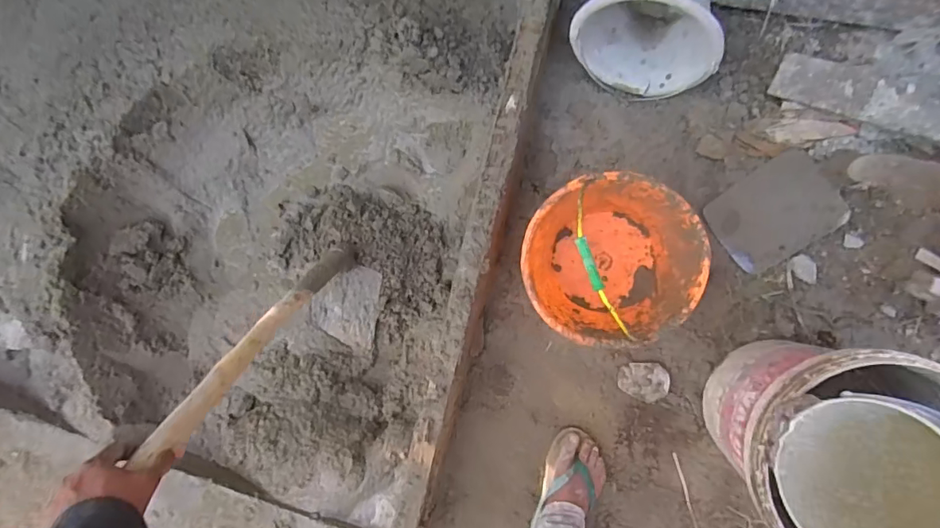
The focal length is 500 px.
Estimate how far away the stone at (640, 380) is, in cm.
102.4
